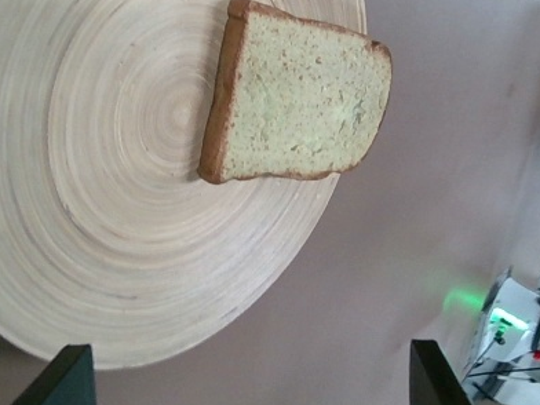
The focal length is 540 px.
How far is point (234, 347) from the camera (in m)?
0.463
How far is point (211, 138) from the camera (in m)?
0.336
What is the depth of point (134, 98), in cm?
29.4
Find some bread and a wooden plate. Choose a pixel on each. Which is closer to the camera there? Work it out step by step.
Bread: at (303, 86), depth ≈ 35.7 cm
Wooden plate: at (77, 226), depth ≈ 28.2 cm
Compare the depths: 28.2 < 35.7
Answer: wooden plate
